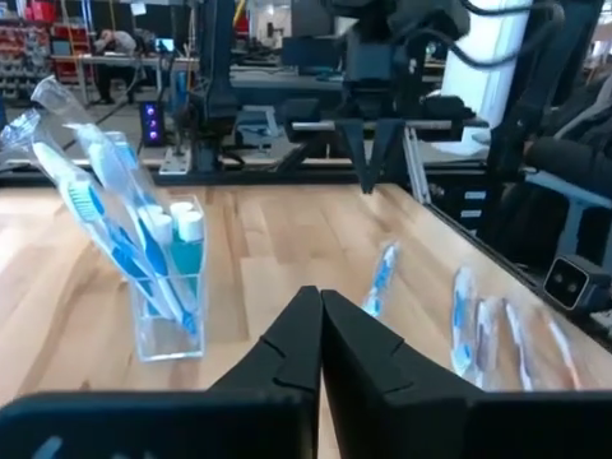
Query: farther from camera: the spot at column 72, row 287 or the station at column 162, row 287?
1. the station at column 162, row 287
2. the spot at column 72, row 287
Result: 2
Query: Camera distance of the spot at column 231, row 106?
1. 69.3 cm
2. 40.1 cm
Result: 1
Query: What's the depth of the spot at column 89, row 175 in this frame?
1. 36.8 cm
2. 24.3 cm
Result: 2
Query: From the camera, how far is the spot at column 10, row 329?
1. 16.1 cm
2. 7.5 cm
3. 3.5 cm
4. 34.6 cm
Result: 4
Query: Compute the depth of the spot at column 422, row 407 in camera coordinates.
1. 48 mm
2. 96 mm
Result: 1
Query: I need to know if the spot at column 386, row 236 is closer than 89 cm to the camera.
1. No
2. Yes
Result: 2
